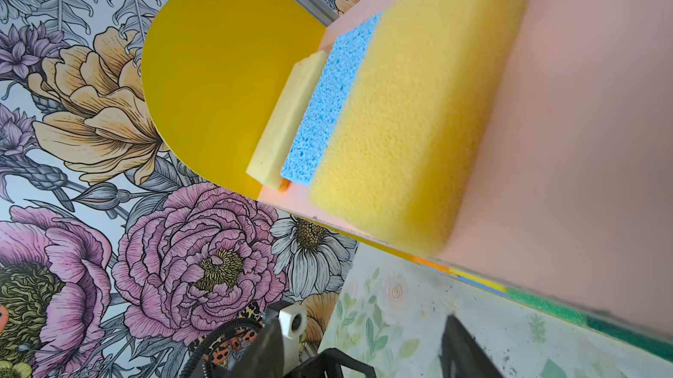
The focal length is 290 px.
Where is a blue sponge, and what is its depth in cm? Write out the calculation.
Location: (328, 99)
Endpoints: (293, 182), (359, 25)
Size in the image = sqrt((359 - 293)^2 + (182 - 25)^2) = 170 px
Actual size: about 11.9 cm
Distance from the camera = focal length * actual size / size in the image = 290 * 11.9 / 170 = 20.3 cm
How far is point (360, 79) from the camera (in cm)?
15.1
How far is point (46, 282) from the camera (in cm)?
49.2
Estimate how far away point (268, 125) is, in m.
0.28
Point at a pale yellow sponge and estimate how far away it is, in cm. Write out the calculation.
Location: (294, 99)
Endpoints: (261, 183), (313, 54)
Size in the image = sqrt((313 - 261)^2 + (183 - 54)^2) = 139 px
Actual size: about 11.5 cm
Distance from the camera = focal length * actual size / size in the image = 290 * 11.5 / 139 = 24.0 cm
